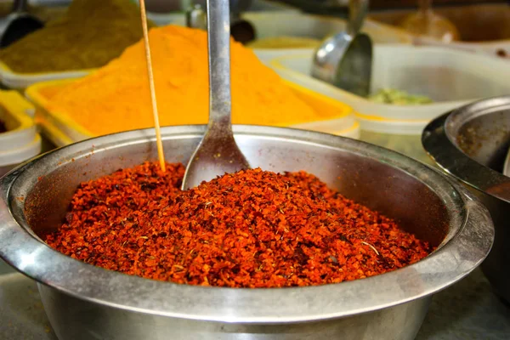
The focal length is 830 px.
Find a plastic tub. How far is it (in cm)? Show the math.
Location: (75, 131)
Edges: (36, 113), (353, 116)
Apparent span = sqrt((353 - 36)^2 + (116 - 113)^2) = 317 px
Real span ≈ 36.0 cm
Depth = focal length * real span / apparent span = 830 * 36.0 / 317 = 94.3 cm
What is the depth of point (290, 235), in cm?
62.9
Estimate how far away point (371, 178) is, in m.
0.731
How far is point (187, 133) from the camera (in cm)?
75.7
